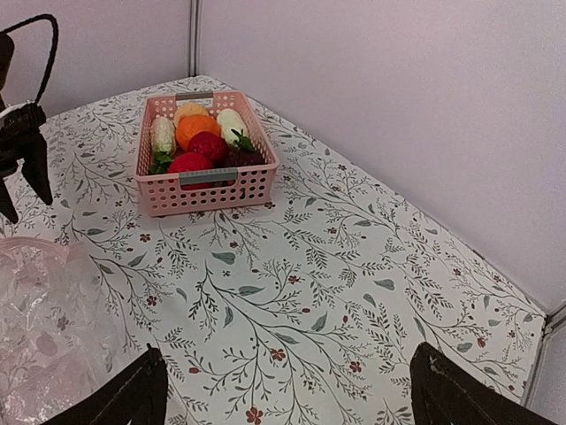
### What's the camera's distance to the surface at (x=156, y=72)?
around 0.839m

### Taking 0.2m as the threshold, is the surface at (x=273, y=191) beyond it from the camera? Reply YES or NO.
YES

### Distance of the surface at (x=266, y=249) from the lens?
around 0.417m

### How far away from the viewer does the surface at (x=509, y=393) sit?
around 0.277m

